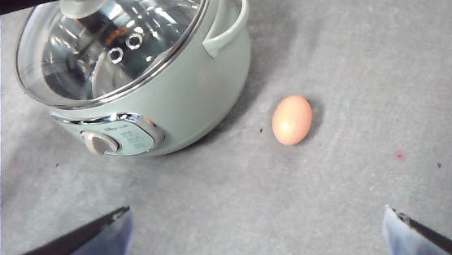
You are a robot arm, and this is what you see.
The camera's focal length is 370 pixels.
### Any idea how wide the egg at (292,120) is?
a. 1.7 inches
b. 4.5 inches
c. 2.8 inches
a

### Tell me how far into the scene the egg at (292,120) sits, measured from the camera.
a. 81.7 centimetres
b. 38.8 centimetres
b

